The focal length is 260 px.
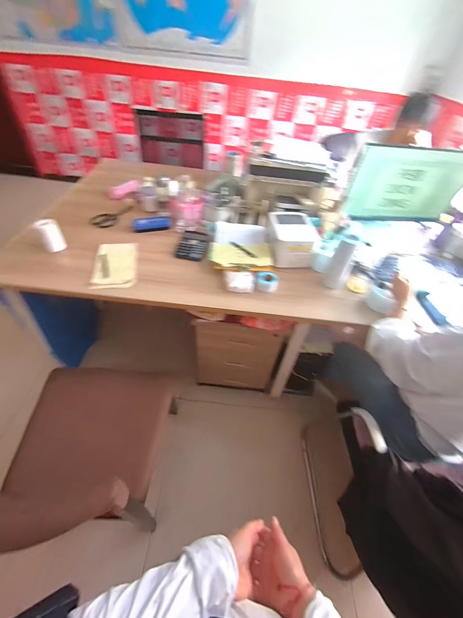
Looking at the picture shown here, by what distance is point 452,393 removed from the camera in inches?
26.12

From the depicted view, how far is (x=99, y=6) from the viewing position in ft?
5.765

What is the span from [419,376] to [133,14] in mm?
2735

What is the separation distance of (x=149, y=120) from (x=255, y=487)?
108.22 inches

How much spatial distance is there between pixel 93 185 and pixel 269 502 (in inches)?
69.31

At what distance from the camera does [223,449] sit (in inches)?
51.91

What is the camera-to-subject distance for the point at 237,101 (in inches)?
82.95

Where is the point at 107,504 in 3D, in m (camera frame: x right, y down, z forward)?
(-0.255, 0.400, 0.540)

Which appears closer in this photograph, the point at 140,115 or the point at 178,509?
the point at 178,509

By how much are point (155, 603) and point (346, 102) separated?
8.969 feet

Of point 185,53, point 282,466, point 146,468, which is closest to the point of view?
point 146,468

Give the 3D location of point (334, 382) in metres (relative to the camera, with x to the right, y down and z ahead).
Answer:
(0.483, 0.344, 1.229)

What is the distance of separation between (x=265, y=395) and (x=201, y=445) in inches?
16.13

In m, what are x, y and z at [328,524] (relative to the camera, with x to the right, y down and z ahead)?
(0.385, 0.848, 1.039)

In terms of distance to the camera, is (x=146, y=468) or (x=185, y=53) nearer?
(x=146, y=468)

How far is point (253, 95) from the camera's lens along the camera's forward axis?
6.761ft

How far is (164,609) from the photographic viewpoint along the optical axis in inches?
11.67

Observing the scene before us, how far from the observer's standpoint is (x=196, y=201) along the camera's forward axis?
1.131 meters

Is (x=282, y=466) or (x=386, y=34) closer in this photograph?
(x=282, y=466)

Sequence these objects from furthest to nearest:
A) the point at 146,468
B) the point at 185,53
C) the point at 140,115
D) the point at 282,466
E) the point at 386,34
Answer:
the point at 140,115, the point at 185,53, the point at 386,34, the point at 282,466, the point at 146,468

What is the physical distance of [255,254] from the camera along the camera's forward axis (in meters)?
1.012

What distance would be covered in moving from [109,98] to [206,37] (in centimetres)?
89.9

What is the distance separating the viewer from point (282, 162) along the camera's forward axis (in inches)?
44.41
